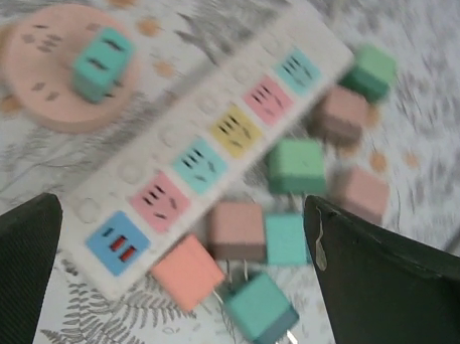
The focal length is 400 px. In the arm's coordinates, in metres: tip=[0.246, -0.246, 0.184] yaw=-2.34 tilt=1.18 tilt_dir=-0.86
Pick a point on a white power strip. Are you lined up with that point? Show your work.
White power strip: pixel (144, 199)
Going straight down, the gripper lands at: (138, 235)
Gap right in the image ~ 0.003 m
Gap up in the image ~ 0.025 m
Image right, in the arm's axes = (cos(yaw), sin(yaw)) = (cos(-2.34), sin(-2.34)) = (-0.696, -0.718)
Image up, in the arm's axes = (-sin(yaw), cos(yaw)) = (0.718, -0.696)
Move = gap right * image right + gap up * image up = 0.003 * (-0.696, -0.718) + 0.025 * (0.718, -0.696) = (0.016, -0.020) m
New position = tip + move = (0.246, -0.246) + (0.016, -0.020) = (0.262, -0.266) m
Length of the move = sqrt(0.016**2 + (-0.020)**2) = 0.026 m
Lined up (within 0.02 m)? 0.026 >= 0.02, so no
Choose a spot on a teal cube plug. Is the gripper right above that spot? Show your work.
Teal cube plug: pixel (99, 66)
Going straight down, the gripper lands at: (138, 235)
Gap right in the image ~ -0.035 m
Gap up in the image ~ 0.102 m
Image right, in the arm's axes = (cos(yaw), sin(yaw)) = (cos(-2.34), sin(-2.34)) = (-0.696, -0.718)
Image up, in the arm's axes = (-sin(yaw), cos(yaw)) = (0.718, -0.696)
Move = gap right * image right + gap up * image up = -0.035 * (-0.696, -0.718) + 0.102 * (0.718, -0.696) = (0.098, -0.046) m
New position = tip + move = (0.246, -0.246) + (0.098, -0.046) = (0.344, -0.292) m
Length of the move = sqrt(0.098**2 + (-0.046)**2) = 0.108 m
Lined up (within 0.02 m)? 0.108 >= 0.02, so no
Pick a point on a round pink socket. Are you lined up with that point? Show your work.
Round pink socket: pixel (43, 46)
Going straight down, the gripper lands at: (138, 235)
Gap right in the image ~ -0.079 m
Gap up in the image ~ 0.139 m
Image right, in the arm's axes = (cos(yaw), sin(yaw)) = (cos(-2.34), sin(-2.34)) = (-0.696, -0.718)
Image up, in the arm's axes = (-sin(yaw), cos(yaw)) = (0.718, -0.696)
Move = gap right * image right + gap up * image up = -0.079 * (-0.696, -0.718) + 0.139 * (0.718, -0.696) = (0.155, -0.040) m
New position = tip + move = (0.246, -0.246) + (0.155, -0.040) = (0.401, -0.286) m
Length of the move = sqrt(0.155**2 + (-0.040)**2) = 0.160 m
Lined up (within 0.02 m)? 0.160 >= 0.02, so no
